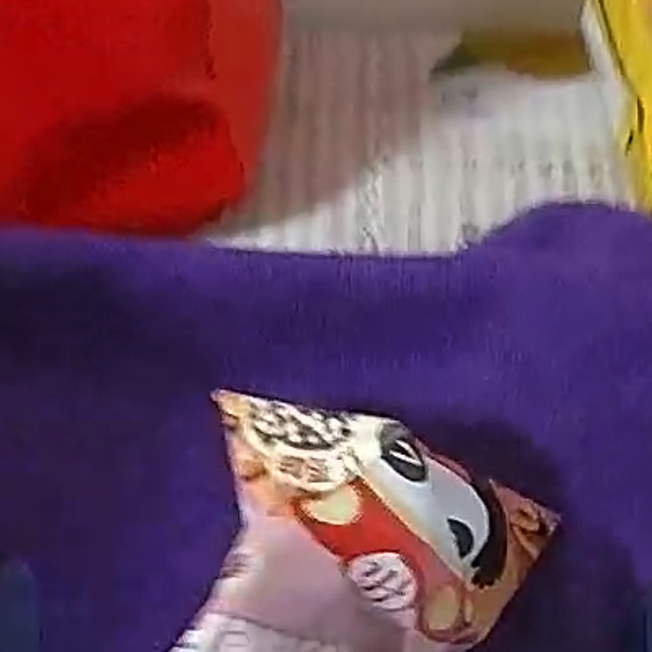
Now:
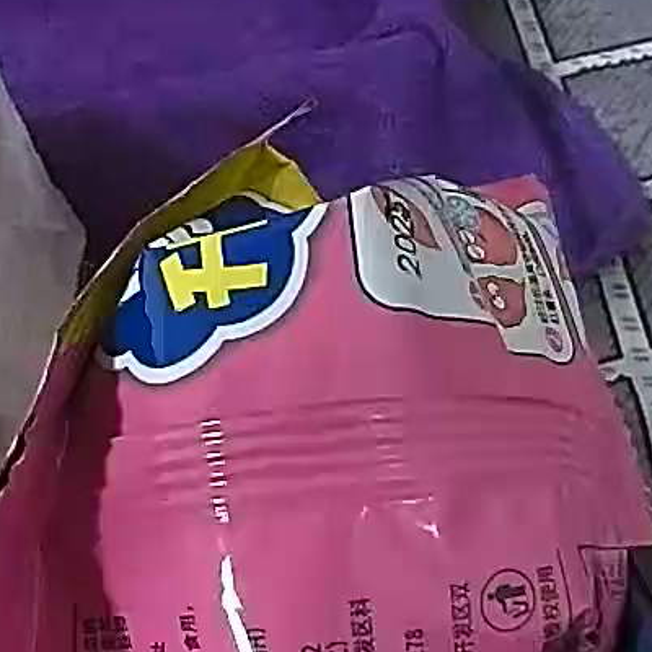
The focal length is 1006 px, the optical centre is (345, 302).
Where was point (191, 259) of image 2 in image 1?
out of view
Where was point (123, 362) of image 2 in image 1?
out of view
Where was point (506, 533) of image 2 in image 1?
out of view
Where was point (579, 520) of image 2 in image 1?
out of view
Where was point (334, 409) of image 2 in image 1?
out of view
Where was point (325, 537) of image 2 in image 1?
out of view
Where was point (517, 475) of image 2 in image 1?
out of view
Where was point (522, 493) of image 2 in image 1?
out of view
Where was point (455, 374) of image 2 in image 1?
out of view
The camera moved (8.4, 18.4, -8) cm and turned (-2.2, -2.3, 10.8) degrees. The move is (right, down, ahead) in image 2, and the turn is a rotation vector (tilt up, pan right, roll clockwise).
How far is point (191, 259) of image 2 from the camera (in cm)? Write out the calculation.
Same point in image 1: out of view, so can't triangulate
Depth ≈ 9.7 cm
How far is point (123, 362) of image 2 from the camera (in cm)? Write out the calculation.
Same point in image 1: out of view, so can't triangulate
Depth ≈ 9.3 cm
